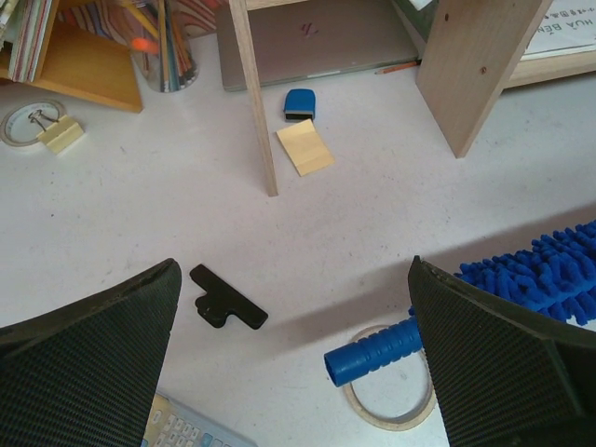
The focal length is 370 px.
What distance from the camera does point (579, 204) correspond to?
0.43 m

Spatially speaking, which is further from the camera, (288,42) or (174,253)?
(288,42)

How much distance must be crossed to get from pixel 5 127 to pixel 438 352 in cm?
66.0

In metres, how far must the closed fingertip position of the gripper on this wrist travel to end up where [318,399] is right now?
0.25

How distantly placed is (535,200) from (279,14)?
0.48m

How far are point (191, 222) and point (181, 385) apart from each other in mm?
185

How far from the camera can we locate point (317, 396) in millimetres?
351

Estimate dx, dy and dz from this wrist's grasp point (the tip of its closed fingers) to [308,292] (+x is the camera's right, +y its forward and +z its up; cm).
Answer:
(1.3, 25.1, -5.8)

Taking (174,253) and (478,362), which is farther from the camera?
(174,253)

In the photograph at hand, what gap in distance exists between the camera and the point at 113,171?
0.49 meters

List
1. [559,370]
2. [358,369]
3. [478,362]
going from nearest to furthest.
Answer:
[559,370] → [478,362] → [358,369]

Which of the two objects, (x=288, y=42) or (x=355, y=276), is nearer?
(x=355, y=276)

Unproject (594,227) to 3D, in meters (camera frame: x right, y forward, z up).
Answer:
(0.258, 0.315, -0.004)

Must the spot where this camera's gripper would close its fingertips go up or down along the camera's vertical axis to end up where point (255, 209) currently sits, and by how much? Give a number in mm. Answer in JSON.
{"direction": "up", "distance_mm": 34}

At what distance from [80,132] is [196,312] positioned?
0.33m

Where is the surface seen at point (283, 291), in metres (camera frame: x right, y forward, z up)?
(-0.016, 0.402, -0.075)

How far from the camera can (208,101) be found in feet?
1.79

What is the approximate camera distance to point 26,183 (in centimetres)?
48.9

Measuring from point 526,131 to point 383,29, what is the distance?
27.0cm

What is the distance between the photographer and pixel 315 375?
360 millimetres

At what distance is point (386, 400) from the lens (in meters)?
0.34

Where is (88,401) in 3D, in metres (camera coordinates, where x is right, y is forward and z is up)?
(-0.048, 0.083, -0.041)

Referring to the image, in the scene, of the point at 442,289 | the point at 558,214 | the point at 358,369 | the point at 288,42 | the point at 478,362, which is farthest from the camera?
the point at 288,42

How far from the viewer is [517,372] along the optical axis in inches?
3.05

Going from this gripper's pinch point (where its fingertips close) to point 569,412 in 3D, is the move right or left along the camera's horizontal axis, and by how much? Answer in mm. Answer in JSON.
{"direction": "right", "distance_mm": 50}

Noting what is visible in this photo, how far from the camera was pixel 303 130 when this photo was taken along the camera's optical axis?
1.629ft

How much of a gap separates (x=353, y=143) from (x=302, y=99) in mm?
97
